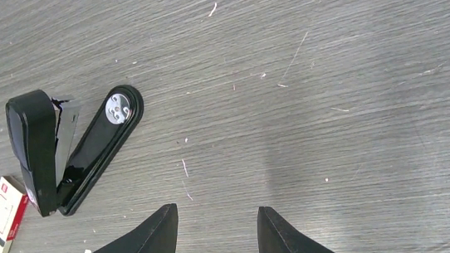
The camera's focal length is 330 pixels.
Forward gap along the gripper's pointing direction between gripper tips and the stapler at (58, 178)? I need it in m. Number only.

0.108

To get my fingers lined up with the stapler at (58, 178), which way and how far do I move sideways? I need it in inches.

5.9 to the left

